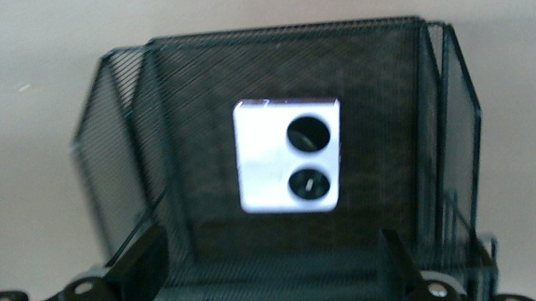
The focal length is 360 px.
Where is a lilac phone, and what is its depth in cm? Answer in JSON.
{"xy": [285, 154], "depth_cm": 26.3}
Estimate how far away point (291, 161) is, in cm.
26.5
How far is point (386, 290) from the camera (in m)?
0.132
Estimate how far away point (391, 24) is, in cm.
31.3
